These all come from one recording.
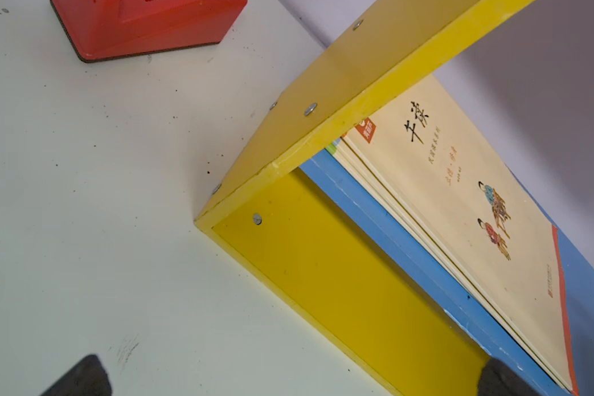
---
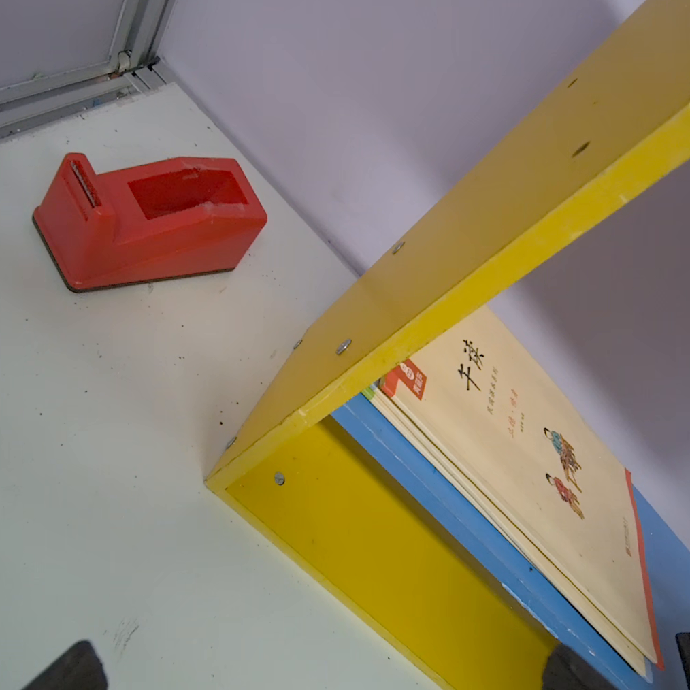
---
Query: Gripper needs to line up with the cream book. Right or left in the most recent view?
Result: Right
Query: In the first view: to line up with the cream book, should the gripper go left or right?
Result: Right
